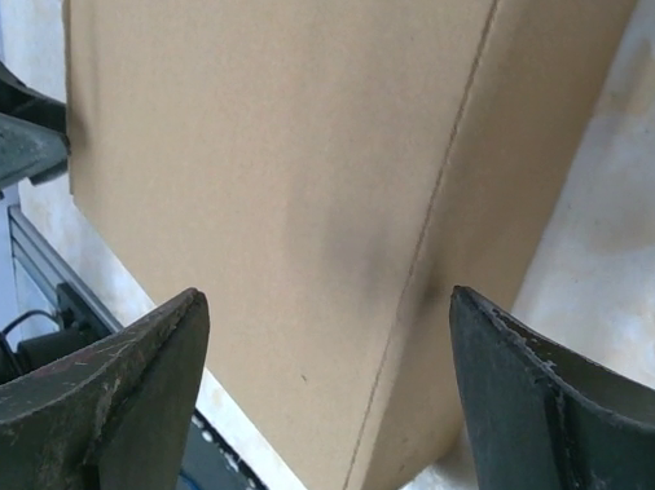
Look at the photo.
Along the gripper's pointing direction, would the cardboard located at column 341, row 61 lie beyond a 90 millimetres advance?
no
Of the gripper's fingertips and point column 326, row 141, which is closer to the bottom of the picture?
the gripper's fingertips
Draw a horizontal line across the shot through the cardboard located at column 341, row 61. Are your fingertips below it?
yes
